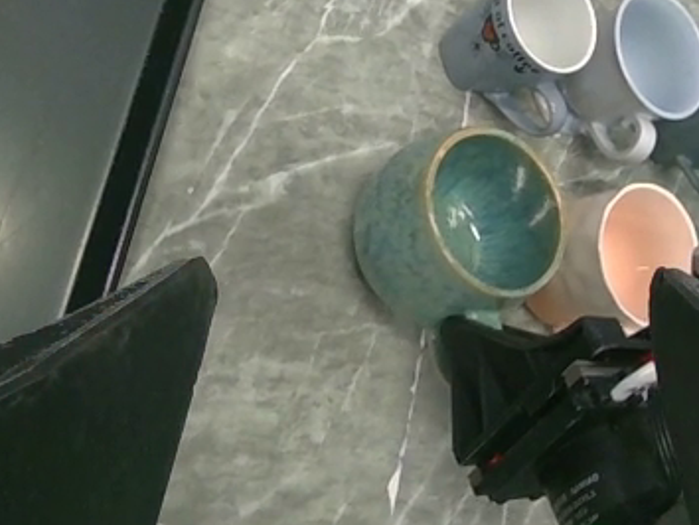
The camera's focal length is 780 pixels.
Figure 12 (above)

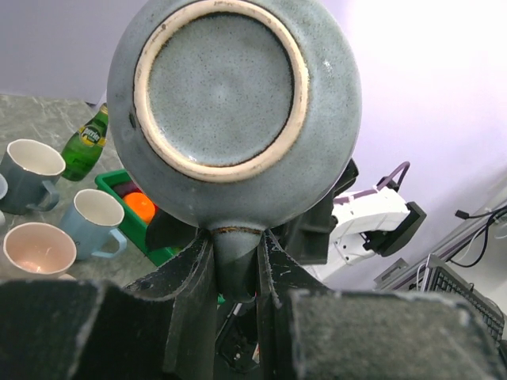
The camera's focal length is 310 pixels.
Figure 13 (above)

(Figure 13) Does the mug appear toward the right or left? left
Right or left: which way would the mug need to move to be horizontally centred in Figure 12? left
